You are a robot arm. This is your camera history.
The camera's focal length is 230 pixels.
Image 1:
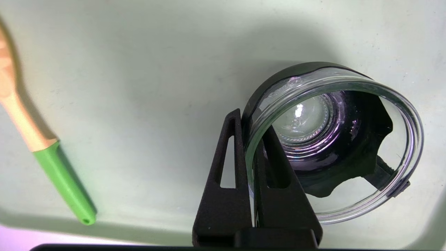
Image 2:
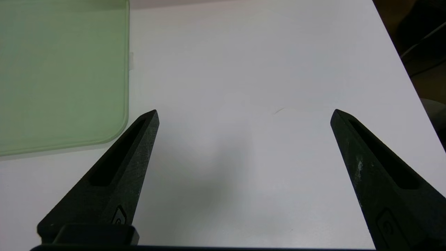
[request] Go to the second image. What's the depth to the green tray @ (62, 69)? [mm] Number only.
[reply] 317
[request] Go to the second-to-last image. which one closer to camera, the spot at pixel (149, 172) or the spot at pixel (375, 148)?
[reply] spot at pixel (375, 148)
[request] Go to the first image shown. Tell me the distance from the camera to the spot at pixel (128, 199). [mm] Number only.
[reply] 190
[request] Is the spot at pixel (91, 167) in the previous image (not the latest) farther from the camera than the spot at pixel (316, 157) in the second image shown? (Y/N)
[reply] N
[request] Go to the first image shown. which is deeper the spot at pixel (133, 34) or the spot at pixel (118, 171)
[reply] spot at pixel (118, 171)
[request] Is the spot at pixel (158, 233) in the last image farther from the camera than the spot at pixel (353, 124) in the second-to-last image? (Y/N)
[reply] Y
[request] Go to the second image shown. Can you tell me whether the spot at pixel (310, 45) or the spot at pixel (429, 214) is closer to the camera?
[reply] spot at pixel (429, 214)
